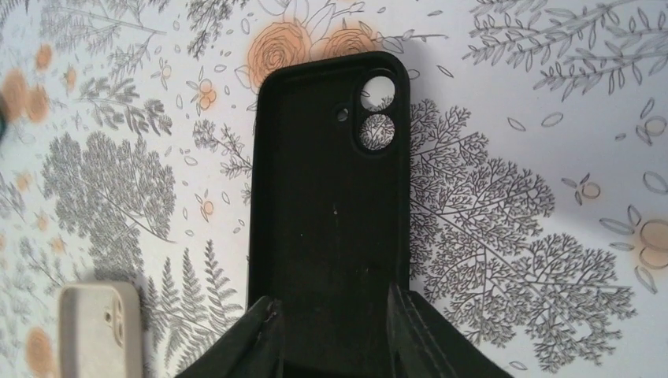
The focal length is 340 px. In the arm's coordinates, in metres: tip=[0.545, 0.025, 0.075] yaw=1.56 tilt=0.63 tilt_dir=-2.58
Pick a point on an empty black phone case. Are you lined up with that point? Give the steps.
Empty black phone case: pixel (331, 197)
Going straight down, the gripper lands at: (392, 279)
Offset right in the picture ≈ -0.029 m
Offset up in the picture ≈ 0.037 m
Picture right, in the arm's axes = (cos(yaw), sin(yaw)) = (cos(1.56), sin(1.56)) = (0.011, 1.000)
Picture up, in the arm's axes = (-sin(yaw), cos(yaw)) = (-1.000, 0.011)
Move = offset right * picture right + offset up * picture up = -0.029 * (0.011, 1.000) + 0.037 * (-1.000, 0.011) = (-0.037, -0.029) m
New position = tip + move = (0.545, 0.025) + (-0.037, -0.029) = (0.508, -0.004) m
Length of the move = sqrt((-0.037)^2 + (-0.029)^2) = 0.047 m
Lined up (within 0.02 m)? 0.047 >= 0.02, so no
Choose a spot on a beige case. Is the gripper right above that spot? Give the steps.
Beige case: pixel (98, 331)
Going straight down, the gripper lands at: (392, 279)
Offset right in the picture ≈ -0.209 m
Offset up in the picture ≈ -0.050 m
Picture right, in the arm's axes = (cos(yaw), sin(yaw)) = (cos(1.56), sin(1.56)) = (0.011, 1.000)
Picture up, in the arm's axes = (-sin(yaw), cos(yaw)) = (-1.000, 0.011)
Move = offset right * picture right + offset up * picture up = -0.209 * (0.011, 1.000) + (-0.050) * (-1.000, 0.011) = (0.048, -0.210) m
New position = tip + move = (0.545, 0.025) + (0.048, -0.210) = (0.593, -0.185) m
Length of the move = sqrt(0.048^2 + (-0.210)^2) = 0.215 m
Lined up (within 0.02 m)? 0.215 >= 0.02, so no
